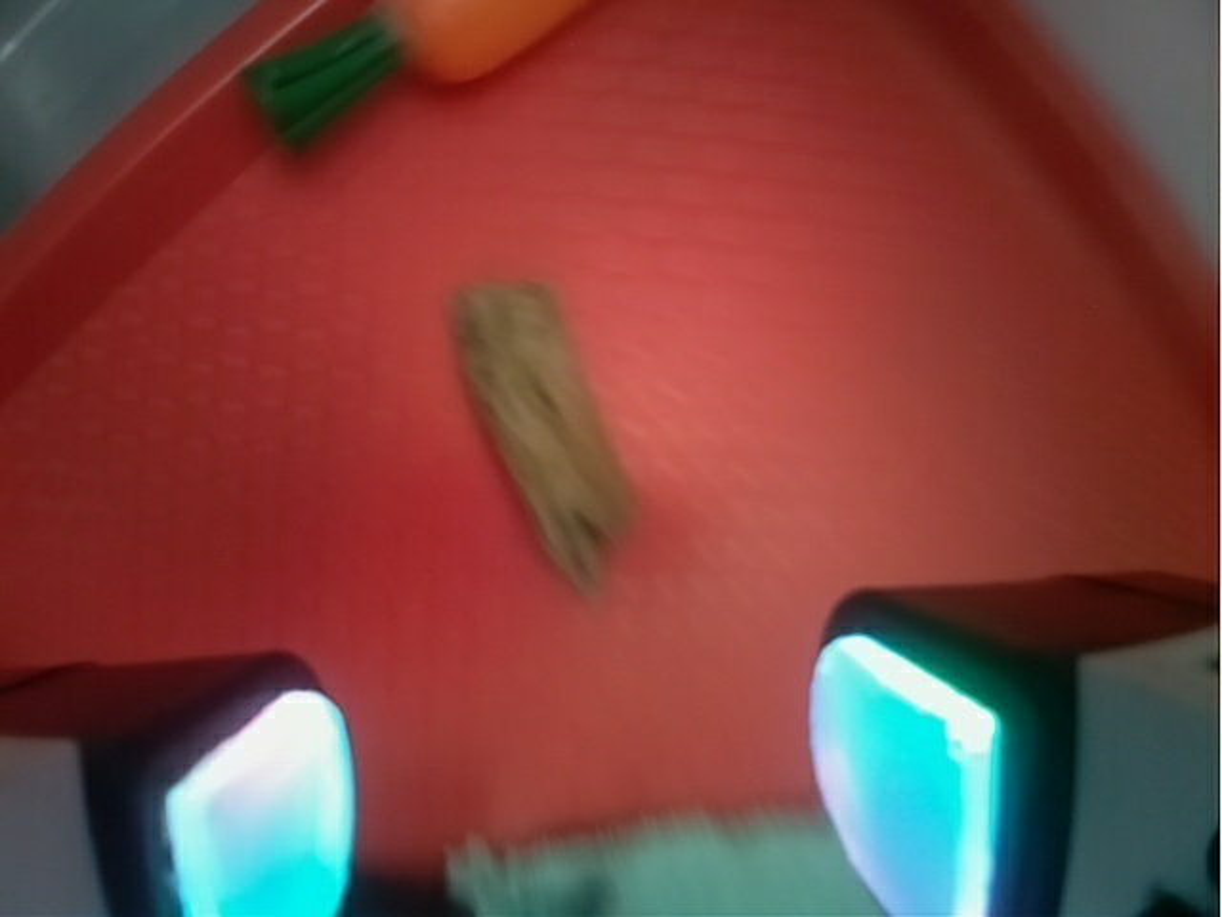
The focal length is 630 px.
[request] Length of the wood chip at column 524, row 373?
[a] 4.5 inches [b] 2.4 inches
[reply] b
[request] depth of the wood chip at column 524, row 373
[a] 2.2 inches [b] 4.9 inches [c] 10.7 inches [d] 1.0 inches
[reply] b
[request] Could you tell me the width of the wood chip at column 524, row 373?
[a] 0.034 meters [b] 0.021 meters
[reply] b
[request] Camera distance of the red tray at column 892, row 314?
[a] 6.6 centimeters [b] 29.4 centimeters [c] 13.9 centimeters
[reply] c
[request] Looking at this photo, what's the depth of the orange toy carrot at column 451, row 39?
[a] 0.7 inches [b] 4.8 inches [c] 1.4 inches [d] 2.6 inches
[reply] b
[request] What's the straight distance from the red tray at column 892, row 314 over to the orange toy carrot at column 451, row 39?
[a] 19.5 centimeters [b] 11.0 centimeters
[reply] b
